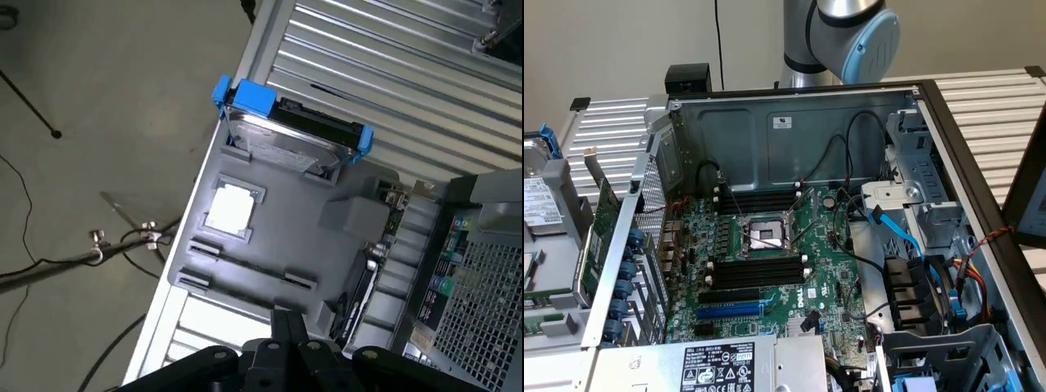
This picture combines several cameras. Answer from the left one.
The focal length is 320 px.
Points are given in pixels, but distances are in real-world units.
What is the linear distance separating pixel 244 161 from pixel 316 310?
0.616 ft

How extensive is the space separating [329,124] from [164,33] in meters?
1.285

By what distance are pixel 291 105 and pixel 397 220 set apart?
0.482 ft

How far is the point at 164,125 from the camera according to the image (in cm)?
124.8

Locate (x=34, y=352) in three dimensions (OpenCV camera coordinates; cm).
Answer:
(-86.8, 58.6, 122.0)

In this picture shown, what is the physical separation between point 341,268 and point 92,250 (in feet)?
1.345

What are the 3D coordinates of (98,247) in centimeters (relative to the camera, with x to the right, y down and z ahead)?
(-27.8, 8.2, 54.7)

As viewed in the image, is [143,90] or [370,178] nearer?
[370,178]

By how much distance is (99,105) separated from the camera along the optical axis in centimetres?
124.9

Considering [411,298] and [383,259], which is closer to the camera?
[383,259]

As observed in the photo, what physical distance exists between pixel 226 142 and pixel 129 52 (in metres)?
1.171

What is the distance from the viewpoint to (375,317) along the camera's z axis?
1.219 feet

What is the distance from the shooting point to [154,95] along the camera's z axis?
125.4cm

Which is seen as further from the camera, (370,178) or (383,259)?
(370,178)

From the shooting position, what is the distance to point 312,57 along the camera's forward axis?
0.384 metres

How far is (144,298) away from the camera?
1221mm

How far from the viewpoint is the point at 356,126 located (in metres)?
0.222

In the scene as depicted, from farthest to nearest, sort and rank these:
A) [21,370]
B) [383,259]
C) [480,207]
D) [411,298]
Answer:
[21,370] → [411,298] → [480,207] → [383,259]

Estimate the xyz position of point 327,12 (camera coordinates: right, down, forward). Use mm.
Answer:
(81, -227, 386)

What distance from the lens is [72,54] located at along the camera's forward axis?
1.258 meters

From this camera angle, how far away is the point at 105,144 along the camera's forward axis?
124.1 cm

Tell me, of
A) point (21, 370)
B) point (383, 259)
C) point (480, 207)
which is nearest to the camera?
point (383, 259)

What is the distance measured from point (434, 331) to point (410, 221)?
0.120m
